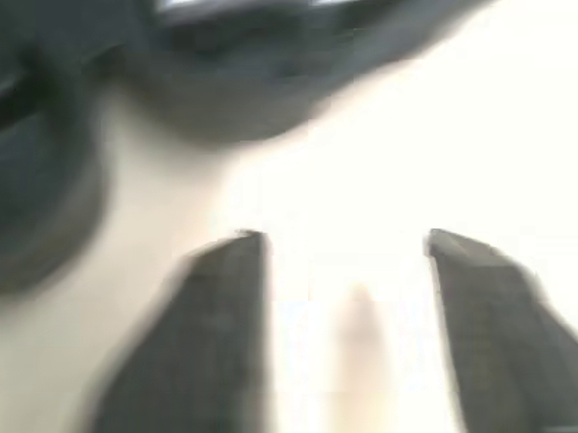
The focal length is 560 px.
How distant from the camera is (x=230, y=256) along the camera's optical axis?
82 millimetres

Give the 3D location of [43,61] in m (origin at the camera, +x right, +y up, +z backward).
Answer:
(-0.050, 0.031, -0.112)

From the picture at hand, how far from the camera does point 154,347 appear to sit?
6.6 centimetres

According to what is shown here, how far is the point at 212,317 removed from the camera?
0.07 m

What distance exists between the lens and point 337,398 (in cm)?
10.2

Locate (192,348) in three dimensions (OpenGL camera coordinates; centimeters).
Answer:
(-1.1, -1.5, -6.5)

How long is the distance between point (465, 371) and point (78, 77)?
89 millimetres

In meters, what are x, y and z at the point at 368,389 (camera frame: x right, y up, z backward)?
(0.015, -0.032, -0.102)

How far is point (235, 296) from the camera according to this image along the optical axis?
0.07 metres

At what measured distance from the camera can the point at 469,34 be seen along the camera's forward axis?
0.459ft

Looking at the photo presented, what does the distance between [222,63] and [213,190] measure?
0.091 feet

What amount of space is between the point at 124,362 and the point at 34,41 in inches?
3.05

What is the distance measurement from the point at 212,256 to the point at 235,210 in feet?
0.13

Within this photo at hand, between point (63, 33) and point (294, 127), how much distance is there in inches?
2.10

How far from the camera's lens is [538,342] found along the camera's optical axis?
0.07m

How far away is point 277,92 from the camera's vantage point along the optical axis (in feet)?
0.39

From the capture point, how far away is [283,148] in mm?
127

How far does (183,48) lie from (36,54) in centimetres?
3.0
